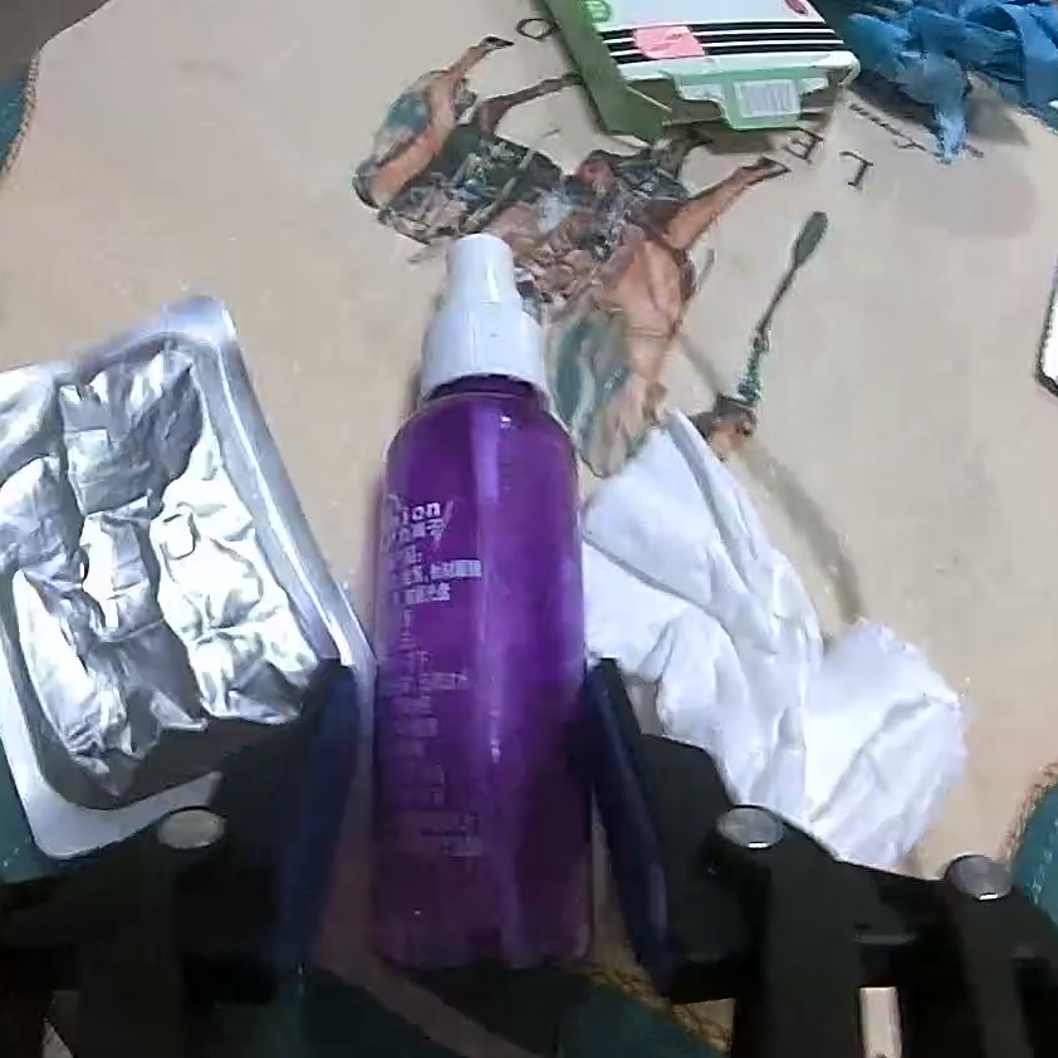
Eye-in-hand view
**Suppose I flip the picture like a mirror. Where does the purple spray bottle near (484, 582) land relative to the white tissue: right or left?**
right

**Would shifting the white tissue to the left, in the camera's view, reduce its clearance from the purple spray bottle near (484, 582)?**
yes

